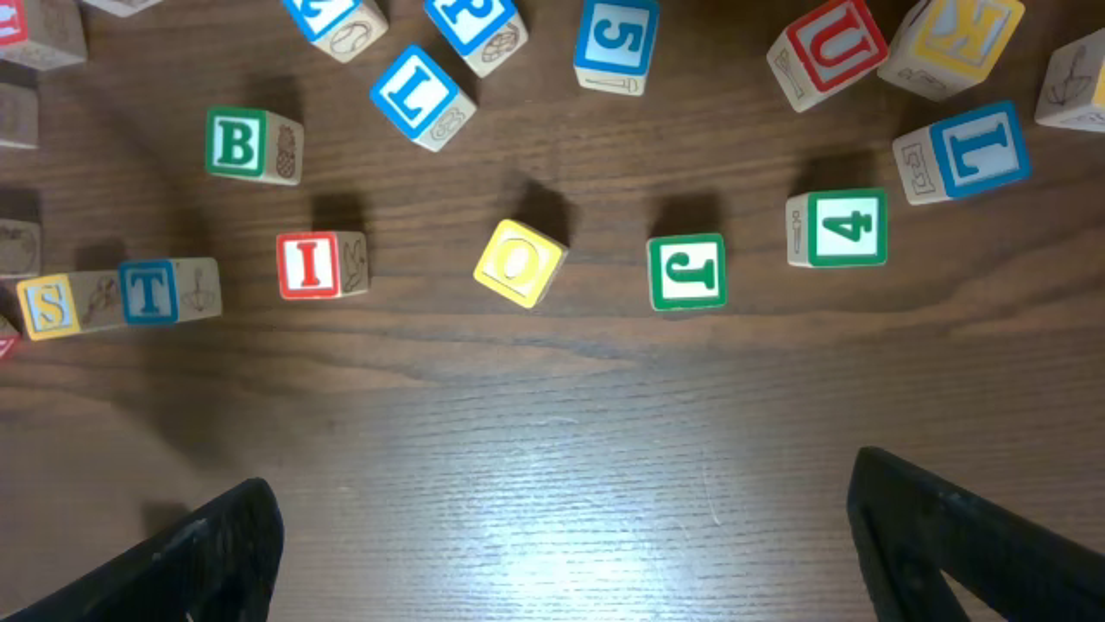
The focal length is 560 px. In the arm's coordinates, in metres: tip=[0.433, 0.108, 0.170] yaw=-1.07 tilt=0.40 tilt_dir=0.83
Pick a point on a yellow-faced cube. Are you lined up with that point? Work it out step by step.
Yellow-faced cube: pixel (524, 256)
Where the gripper would land: (599, 362)
Gap right in the picture ~ -0.030 m
Gap up in the picture ~ 0.049 m
Picture right, in the arm's axes = (cos(yaw), sin(yaw)) = (cos(-1.07), sin(-1.07)) = (0.480, -0.877)
Picture up, in the arm's axes = (-sin(yaw), cos(yaw)) = (0.877, 0.480)
Move = gap right * picture right + gap up * picture up = -0.030 * (0.480, -0.877) + 0.049 * (0.877, 0.480) = (0.029, 0.050) m
New position = tip + move = (0.433, 0.108) + (0.029, 0.050) = (0.462, 0.158) m
Length of the move = sqrt(0.029**2 + 0.050**2) = 0.058 m
Lined up (within 0.02 m)? 0.058 >= 0.02, so no
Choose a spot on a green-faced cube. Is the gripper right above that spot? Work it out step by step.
Green-faced cube: pixel (838, 223)
Where the gripper would land: (599, 362)
Gap right in the picture ~ 0.095 m
Gap up in the picture ~ 0.062 m
Picture right, in the arm's axes = (cos(yaw), sin(yaw)) = (cos(-1.07), sin(-1.07)) = (0.480, -0.877)
Picture up, in the arm's axes = (-sin(yaw), cos(yaw)) = (0.877, 0.480)
Move = gap right * picture right + gap up * picture up = 0.095 * (0.480, -0.877) + 0.062 * (0.877, 0.480) = (0.100, -0.054) m
New position = tip + move = (0.433, 0.108) + (0.100, -0.054) = (0.533, 0.054) m
Length of the move = sqrt(0.100**2 + (-0.054)**2) = 0.114 m
Lined up (within 0.02 m)? 0.114 >= 0.02, so no
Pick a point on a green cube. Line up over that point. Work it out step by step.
Green cube: pixel (254, 140)
Where the gripper would land: (599, 362)
Gap right in the picture ~ -0.152 m
Gap up in the picture ~ 0.101 m
Picture right, in the arm's axes = (cos(yaw), sin(yaw)) = (cos(-1.07), sin(-1.07)) = (0.480, -0.877)
Picture up, in the arm's axes = (-sin(yaw), cos(yaw)) = (0.877, 0.480)
Move = gap right * picture right + gap up * picture up = -0.152 * (0.480, -0.877) + 0.101 * (0.877, 0.480) = (0.016, 0.182) m
New position = tip + move = (0.433, 0.108) + (0.016, 0.182) = (0.449, 0.290) m
Length of the move = sqrt(0.016**2 + 0.182**2) = 0.183 m
Lined up before moving (within 0.02 m)? 0.183 >= 0.02, so no
